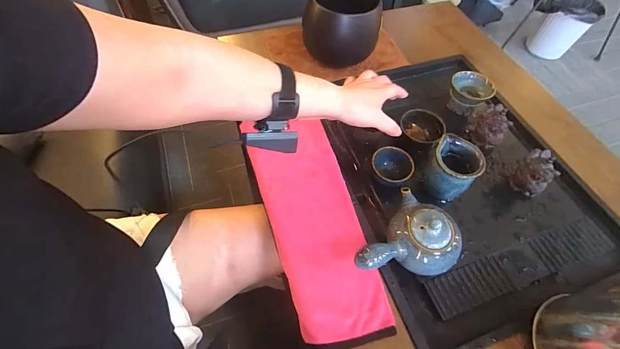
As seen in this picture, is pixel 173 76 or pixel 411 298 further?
pixel 411 298

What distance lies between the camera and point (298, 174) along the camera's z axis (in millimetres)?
469

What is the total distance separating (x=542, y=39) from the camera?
1.456 metres

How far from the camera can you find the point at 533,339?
0.368m

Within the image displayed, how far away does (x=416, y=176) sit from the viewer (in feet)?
1.639

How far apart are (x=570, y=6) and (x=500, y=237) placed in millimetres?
1459

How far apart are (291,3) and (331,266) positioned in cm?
103.4

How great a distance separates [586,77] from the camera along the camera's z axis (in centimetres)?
143.5

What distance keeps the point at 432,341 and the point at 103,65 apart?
1.453 feet

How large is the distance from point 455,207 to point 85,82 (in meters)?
0.477

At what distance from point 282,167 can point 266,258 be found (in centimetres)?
15.7

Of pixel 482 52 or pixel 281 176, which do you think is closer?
pixel 281 176

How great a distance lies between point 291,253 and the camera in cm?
41.4

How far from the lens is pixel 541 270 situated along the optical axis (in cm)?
42.6

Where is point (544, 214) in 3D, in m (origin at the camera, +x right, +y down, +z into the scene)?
(0.361, 0.061, 0.473)

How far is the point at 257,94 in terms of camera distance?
1.111 ft

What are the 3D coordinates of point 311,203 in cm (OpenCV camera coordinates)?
(0.3, 4.3, 44.5)

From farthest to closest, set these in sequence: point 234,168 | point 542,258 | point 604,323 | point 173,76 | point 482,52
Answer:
point 234,168
point 482,52
point 542,258
point 604,323
point 173,76

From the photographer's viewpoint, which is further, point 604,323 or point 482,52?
point 482,52

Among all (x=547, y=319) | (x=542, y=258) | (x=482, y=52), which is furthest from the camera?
(x=482, y=52)

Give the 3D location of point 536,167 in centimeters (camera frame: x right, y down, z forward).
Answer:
(33.0, -1.0, 44.7)

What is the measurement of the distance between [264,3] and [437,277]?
3.590 feet

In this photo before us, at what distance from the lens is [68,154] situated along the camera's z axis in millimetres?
379
